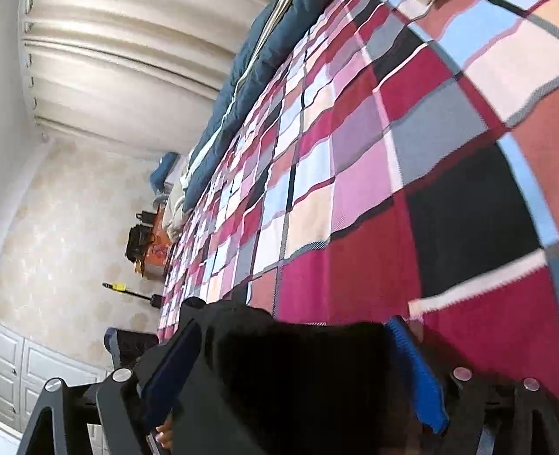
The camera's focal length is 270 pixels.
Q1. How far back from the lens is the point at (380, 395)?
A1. roughly 9 cm

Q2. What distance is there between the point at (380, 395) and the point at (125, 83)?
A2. roughly 199 cm

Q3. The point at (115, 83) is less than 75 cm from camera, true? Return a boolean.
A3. false

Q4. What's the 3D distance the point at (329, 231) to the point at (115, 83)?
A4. roughly 194 cm

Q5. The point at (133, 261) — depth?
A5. roughly 202 cm

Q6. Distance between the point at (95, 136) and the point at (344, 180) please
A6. roughly 256 cm

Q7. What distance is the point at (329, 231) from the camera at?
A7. roughly 19 cm

